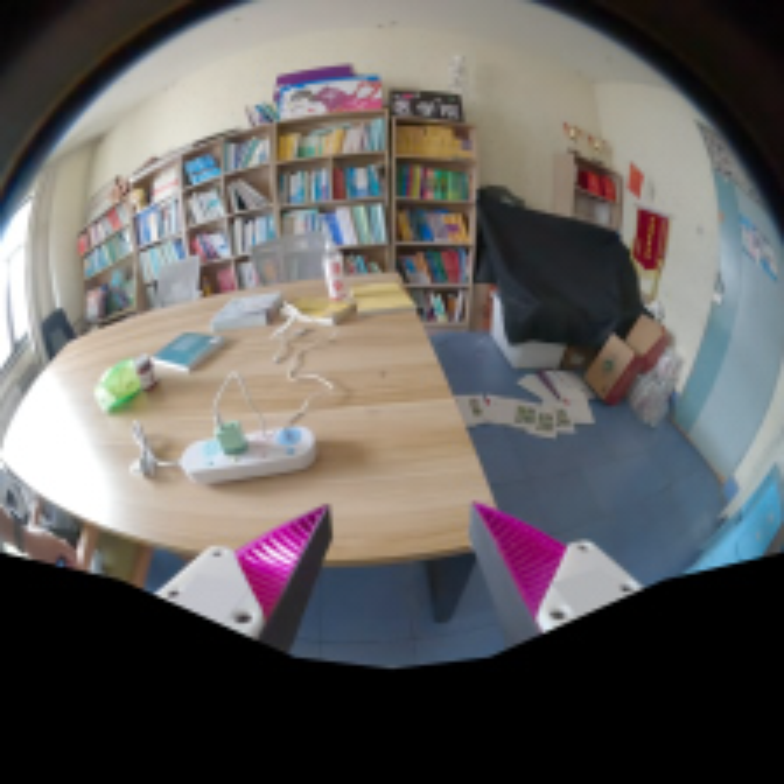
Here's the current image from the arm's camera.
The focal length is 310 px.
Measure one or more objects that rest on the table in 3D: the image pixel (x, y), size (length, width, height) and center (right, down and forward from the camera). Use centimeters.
white power strip: [292, 449]; [23.7, 6.9, 4.0]; [-23.4, 10.9, 44.3] cm

